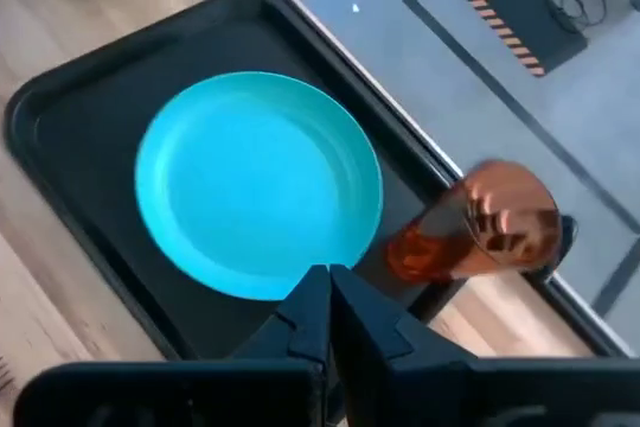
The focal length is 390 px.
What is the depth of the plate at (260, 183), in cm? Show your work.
True size ≈ 25.0 cm
Edges: (150, 232), (364, 133)
Size in the image = √((364 − 150)² + (232 − 133)²) = 236 px
Distance from the camera = focal length × true size / size in the image = 390 × 25.0 / 236 = 41.3 cm
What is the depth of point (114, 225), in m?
0.382
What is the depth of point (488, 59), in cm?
185.1
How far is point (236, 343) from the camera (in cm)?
37.1
